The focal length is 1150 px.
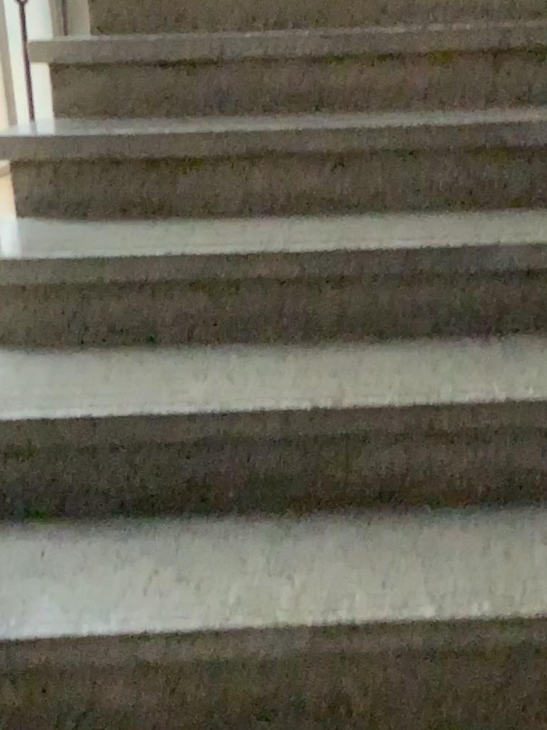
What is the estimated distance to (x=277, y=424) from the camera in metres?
1.58

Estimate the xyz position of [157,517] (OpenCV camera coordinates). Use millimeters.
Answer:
(-164, 218, 1658)

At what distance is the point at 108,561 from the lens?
153 centimetres

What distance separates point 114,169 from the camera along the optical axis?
2.15 metres

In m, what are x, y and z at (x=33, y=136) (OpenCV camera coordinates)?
(-0.46, -0.43, 2.20)

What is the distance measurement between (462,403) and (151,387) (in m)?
0.45

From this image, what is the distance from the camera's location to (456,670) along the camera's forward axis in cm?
136

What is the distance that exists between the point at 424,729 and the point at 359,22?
1588 mm

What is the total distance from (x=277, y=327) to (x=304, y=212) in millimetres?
304

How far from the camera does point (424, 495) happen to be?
1.61 meters

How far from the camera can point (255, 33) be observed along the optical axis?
2436mm

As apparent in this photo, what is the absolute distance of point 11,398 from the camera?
5.54ft

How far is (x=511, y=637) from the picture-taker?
132 cm

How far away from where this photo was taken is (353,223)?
77.3 inches

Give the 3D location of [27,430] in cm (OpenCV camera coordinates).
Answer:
(-33, 9, 159)

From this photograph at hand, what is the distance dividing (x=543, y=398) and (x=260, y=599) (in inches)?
19.6
